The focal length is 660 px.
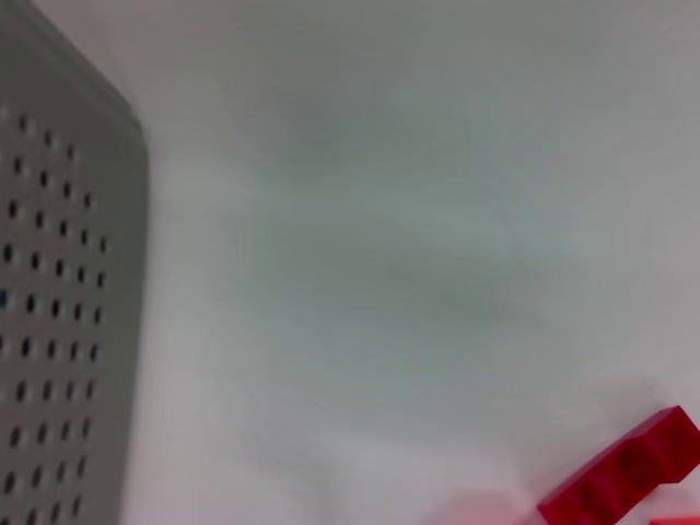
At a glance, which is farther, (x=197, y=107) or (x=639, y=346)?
(x=197, y=107)

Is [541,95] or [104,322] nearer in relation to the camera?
[104,322]

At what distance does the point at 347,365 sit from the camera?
0.215 meters

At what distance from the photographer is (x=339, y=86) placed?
0.759 ft

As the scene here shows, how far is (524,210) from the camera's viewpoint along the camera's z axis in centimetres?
21.6

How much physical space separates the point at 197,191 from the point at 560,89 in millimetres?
127

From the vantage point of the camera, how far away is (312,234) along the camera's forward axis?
224mm

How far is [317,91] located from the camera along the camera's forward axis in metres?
0.232

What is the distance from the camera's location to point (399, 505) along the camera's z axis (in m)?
0.206

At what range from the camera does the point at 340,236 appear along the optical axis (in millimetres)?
223

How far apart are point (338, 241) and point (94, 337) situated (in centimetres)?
8.2

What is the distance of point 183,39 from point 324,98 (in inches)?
2.28

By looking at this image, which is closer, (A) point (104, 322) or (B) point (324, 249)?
(A) point (104, 322)

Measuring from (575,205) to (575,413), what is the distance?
6.5 centimetres

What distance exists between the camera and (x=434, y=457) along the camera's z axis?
207 mm

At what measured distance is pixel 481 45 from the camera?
226 millimetres

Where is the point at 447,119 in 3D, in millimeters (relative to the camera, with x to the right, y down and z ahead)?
(35, -49, 224)

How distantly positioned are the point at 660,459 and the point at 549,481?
3.2cm

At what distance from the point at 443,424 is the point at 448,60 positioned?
0.397 ft

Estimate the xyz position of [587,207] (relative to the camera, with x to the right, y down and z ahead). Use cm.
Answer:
(7.8, -1.9, 21.3)

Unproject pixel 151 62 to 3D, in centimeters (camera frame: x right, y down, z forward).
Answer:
(-6.9, -7.4, 24.4)
